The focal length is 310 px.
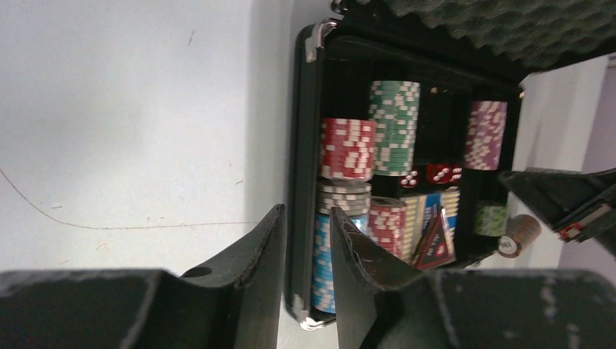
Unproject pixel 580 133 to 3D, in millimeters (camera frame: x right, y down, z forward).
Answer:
(538, -83, 616)

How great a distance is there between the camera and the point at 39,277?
33 mm

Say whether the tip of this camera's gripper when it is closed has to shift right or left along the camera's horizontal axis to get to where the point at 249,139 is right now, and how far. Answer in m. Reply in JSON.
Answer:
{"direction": "left", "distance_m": 0.037}

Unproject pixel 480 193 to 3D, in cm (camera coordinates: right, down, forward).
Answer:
(19.4, 2.0, 35.3)

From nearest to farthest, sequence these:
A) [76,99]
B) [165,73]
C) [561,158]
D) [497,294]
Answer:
[497,294]
[76,99]
[165,73]
[561,158]

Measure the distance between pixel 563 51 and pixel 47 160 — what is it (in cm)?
37.7

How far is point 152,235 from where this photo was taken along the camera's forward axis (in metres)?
0.179

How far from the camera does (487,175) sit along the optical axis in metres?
0.348

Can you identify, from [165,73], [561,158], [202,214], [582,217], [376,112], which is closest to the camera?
[165,73]

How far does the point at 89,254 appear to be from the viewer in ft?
0.531

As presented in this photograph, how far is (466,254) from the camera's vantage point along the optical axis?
0.345m

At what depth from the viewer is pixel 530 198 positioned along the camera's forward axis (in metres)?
0.334

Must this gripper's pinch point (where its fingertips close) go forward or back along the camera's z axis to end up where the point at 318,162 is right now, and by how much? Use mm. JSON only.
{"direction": "forward", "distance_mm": 48}

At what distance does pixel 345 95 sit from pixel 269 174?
76 millimetres

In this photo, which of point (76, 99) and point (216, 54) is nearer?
point (76, 99)

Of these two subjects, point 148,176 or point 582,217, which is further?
point 582,217

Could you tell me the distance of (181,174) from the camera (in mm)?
183

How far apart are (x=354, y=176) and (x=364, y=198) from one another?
2.1cm

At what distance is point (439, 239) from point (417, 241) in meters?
0.024

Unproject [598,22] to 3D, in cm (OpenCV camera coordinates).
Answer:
(21.3, -11.2, 22.9)

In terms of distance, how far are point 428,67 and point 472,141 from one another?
108 mm

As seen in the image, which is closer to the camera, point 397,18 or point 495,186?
point 397,18

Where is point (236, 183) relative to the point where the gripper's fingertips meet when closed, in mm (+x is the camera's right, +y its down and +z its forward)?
(-46, -12, 55)

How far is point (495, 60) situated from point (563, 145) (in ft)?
1.394

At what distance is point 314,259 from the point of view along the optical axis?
21.4 centimetres

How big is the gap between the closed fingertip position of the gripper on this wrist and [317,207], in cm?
5.9

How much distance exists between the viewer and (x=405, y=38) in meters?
0.214
